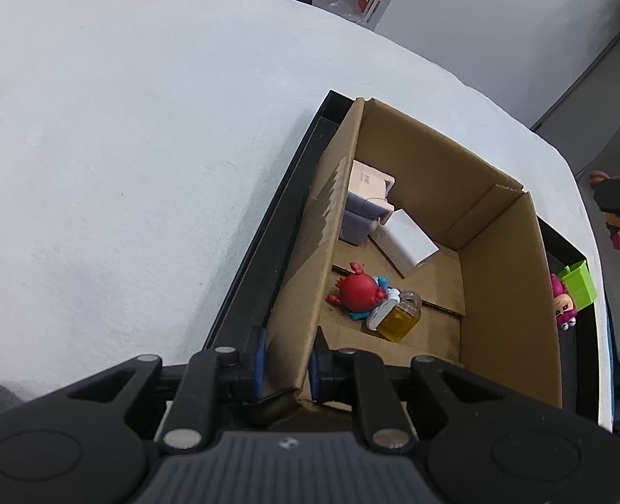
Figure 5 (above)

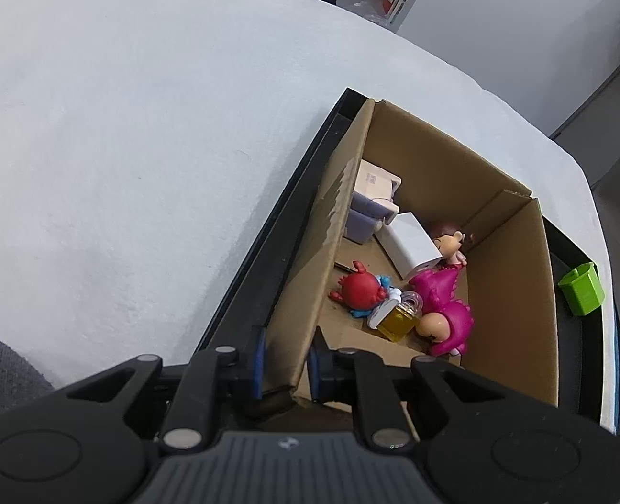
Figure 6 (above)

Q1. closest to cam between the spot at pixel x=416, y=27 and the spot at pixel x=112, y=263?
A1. spot at pixel x=112, y=263

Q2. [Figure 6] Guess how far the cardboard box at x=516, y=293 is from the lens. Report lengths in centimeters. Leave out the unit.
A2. 21.3

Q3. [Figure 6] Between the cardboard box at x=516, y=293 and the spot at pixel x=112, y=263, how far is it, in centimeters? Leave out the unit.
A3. 26.2

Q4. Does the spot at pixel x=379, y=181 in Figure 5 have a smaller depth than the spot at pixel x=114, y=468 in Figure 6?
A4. no

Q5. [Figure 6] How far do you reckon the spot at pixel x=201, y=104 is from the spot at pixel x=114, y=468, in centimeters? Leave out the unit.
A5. 29.6

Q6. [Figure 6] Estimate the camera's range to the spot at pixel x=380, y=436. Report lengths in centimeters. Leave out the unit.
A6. 6.3

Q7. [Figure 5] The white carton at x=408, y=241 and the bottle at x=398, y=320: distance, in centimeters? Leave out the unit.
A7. 6.1

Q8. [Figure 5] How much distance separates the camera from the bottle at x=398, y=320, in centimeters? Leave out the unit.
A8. 21.2

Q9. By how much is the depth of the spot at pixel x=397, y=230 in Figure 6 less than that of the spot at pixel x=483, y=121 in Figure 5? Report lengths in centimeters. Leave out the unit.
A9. 23.8

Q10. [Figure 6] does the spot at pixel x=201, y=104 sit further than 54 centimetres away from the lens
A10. no

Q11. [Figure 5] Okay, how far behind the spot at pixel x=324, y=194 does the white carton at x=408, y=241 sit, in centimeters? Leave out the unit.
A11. 5.3

